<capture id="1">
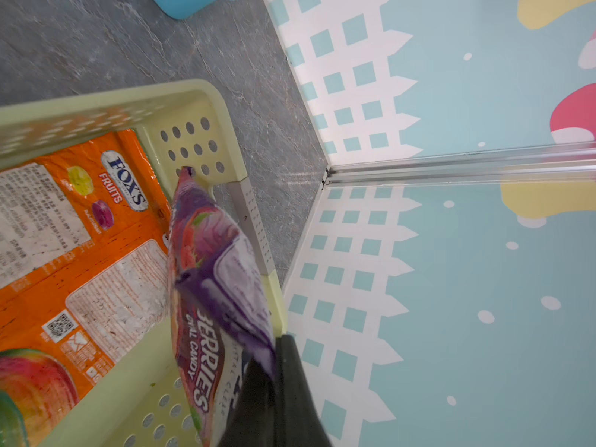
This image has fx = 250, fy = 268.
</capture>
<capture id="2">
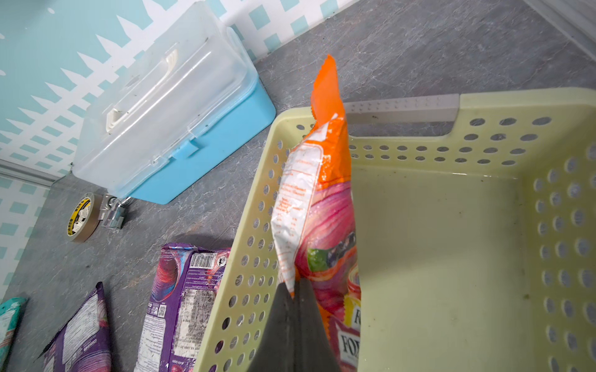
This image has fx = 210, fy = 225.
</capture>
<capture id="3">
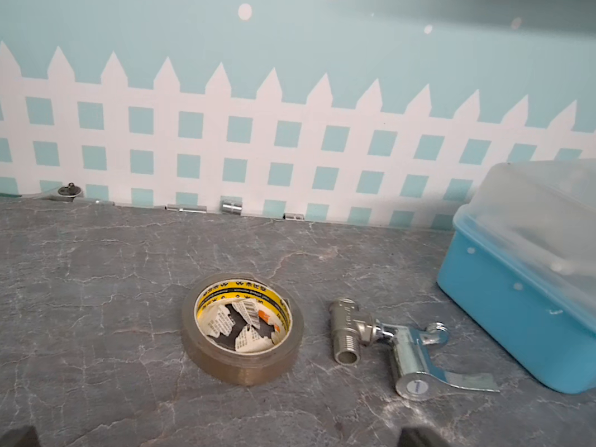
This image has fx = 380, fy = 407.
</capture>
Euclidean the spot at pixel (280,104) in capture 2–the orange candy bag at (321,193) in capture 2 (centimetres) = 27.2
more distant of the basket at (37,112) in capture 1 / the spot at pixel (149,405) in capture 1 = spot at pixel (149,405) in capture 1
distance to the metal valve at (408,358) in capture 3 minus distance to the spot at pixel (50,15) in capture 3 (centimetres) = -5.1
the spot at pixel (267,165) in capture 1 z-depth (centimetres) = 33.8
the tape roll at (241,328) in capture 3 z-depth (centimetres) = 29.6
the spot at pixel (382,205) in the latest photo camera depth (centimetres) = 55.8
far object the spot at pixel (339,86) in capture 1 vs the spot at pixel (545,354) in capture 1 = spot at pixel (339,86) in capture 1
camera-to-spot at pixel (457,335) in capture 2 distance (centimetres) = 15.3
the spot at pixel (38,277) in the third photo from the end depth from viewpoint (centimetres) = 11.7
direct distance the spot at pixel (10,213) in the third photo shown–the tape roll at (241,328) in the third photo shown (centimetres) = 30.4
